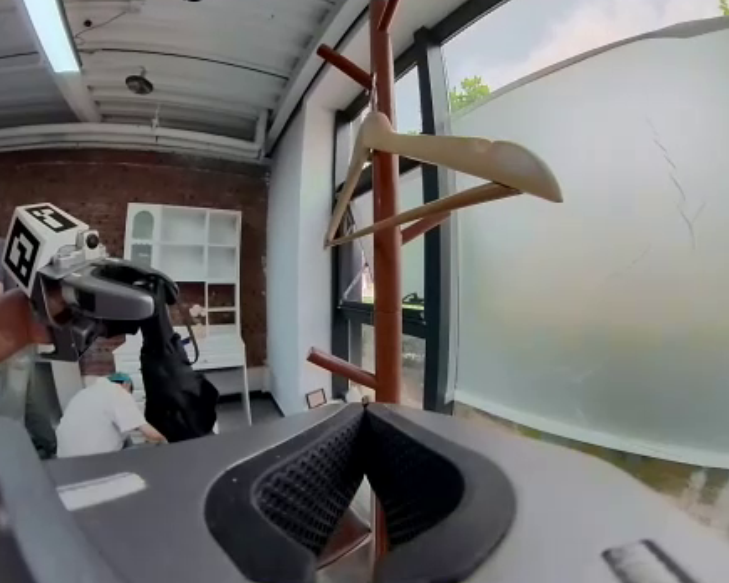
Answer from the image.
viewer distance to the umbrella at pixel (175, 379):
0.2 m
viewer distance to the point at (248, 84):
1.6 m
viewer distance to the point at (255, 227):
2.5 m
viewer distance to the point at (501, 314):
0.9 m
